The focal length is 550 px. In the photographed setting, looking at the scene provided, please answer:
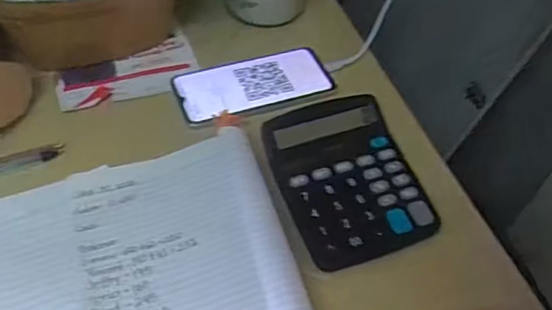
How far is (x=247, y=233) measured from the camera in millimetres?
422

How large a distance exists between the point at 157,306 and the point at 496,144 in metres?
1.010

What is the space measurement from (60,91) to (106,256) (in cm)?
19.9

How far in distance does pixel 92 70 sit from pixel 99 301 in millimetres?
262

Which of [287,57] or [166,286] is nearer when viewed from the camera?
[166,286]

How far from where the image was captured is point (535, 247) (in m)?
1.119

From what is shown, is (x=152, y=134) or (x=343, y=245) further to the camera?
(x=152, y=134)

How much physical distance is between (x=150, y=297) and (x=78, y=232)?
0.085 meters

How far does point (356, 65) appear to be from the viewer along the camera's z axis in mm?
584

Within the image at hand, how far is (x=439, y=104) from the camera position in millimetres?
1056

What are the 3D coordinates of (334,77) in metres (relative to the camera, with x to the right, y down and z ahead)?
(0.061, -0.081, 0.575)

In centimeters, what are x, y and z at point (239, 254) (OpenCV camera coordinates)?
(-2.8, 7.5, 41.6)

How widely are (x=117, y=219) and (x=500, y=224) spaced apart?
984 millimetres

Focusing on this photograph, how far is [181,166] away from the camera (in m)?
0.470

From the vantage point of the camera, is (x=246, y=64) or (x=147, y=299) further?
(x=246, y=64)

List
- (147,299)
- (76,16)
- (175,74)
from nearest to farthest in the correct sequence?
(147,299)
(76,16)
(175,74)

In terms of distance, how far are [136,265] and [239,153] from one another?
0.122m

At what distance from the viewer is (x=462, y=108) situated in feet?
3.309

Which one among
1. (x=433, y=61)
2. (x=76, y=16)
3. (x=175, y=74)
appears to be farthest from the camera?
(x=433, y=61)

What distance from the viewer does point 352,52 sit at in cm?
59.7

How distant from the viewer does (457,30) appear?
996 millimetres

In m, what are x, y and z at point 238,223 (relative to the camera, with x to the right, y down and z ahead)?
(-0.029, 0.053, 0.429)

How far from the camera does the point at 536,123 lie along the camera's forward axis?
1.087m
